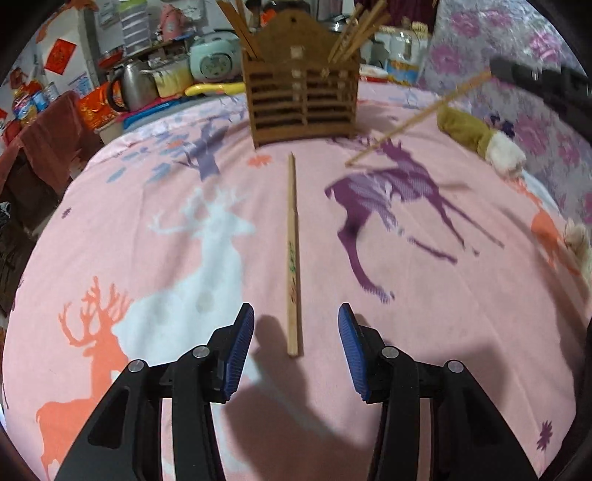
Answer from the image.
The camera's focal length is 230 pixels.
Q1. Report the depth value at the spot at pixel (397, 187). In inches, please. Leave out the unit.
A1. 8.4

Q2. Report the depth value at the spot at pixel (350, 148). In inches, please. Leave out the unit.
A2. 10.5

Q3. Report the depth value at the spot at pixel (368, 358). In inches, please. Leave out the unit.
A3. 2.9

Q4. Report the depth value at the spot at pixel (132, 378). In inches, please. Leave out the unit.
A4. 2.2

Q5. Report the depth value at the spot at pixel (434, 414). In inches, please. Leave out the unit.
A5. 2.2

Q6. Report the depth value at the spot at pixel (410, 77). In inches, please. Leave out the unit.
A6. 19.8

